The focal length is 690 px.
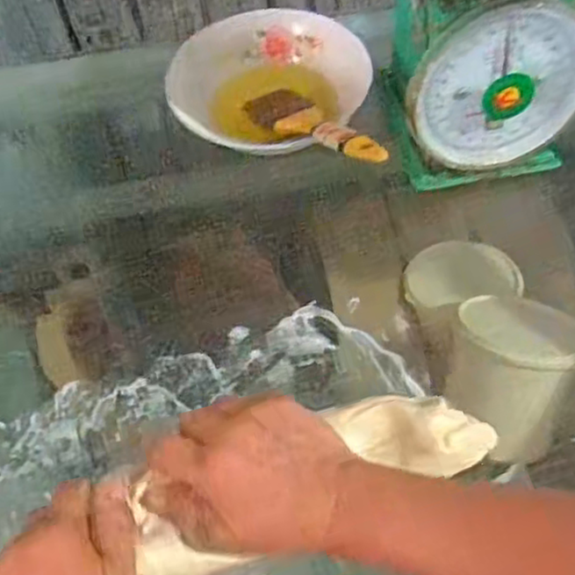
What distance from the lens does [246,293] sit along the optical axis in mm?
1142

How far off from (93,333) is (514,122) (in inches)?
29.59

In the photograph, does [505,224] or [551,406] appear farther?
[505,224]

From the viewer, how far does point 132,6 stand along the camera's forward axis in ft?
2.923

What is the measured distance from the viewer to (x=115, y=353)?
3.610 ft

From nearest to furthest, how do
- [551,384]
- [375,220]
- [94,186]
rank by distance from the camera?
[551,384] < [94,186] < [375,220]

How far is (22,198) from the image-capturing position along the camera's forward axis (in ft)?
3.382

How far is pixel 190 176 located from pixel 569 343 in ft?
2.037

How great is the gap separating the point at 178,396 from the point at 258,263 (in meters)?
0.665

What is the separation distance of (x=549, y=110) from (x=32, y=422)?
0.451 m

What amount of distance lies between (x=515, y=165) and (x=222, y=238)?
622 millimetres

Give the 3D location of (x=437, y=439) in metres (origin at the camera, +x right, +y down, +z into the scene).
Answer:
(0.088, 0.089, 0.407)

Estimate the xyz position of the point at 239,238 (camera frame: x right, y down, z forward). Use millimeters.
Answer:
(-79, -80, 1126)

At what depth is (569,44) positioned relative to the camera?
0.505 metres

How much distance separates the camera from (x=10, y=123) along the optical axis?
0.986 metres

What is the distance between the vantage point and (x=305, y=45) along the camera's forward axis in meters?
0.636

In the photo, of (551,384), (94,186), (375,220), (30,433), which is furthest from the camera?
(375,220)

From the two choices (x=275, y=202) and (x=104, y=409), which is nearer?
(x=104, y=409)

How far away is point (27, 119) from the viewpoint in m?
0.989

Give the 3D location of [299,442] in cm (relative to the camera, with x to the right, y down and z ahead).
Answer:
(0.7, 8.4, 37.9)

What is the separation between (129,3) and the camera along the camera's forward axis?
88.8cm

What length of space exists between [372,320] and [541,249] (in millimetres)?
311
